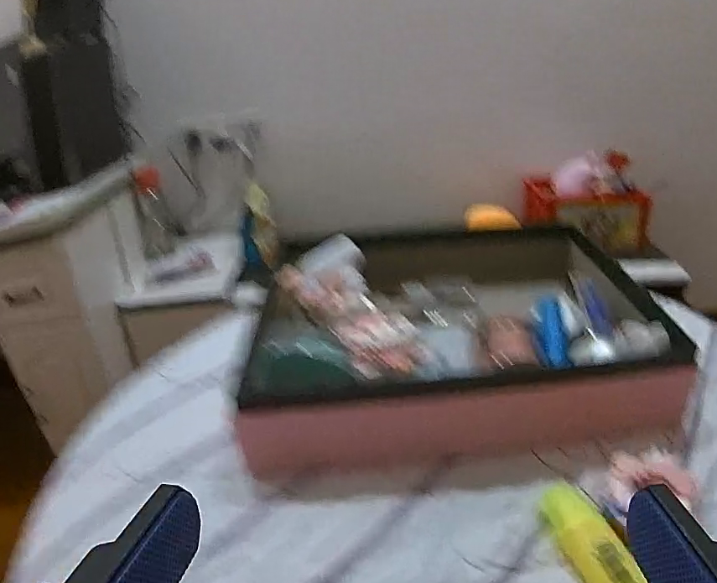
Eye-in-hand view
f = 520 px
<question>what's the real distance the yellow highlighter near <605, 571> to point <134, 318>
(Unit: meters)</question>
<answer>Somewhere around 1.21 m.</answer>
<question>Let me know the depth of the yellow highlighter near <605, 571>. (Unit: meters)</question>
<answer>It's 0.19 m away.</answer>
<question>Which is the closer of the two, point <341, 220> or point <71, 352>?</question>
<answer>Point <71, 352>, it seems.</answer>
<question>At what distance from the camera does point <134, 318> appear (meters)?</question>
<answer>It's roughly 1.20 m from the lens.</answer>
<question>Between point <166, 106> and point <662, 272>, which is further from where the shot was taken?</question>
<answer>That's point <166, 106>.</answer>
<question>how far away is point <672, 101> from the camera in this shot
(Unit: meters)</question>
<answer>Estimated at 1.31 m.</answer>
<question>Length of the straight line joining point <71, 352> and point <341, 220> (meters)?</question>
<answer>Just about 0.82 m.</answer>
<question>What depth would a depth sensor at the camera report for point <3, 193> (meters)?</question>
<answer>Approximately 1.22 m.</answer>
